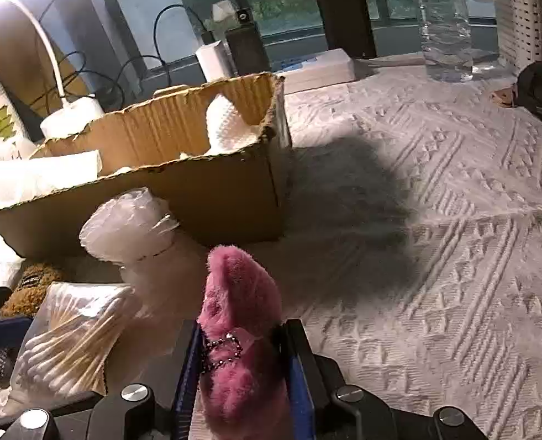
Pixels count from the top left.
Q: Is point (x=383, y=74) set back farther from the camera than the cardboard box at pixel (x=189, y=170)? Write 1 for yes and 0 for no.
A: 1
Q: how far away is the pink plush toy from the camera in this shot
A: 0.100 m
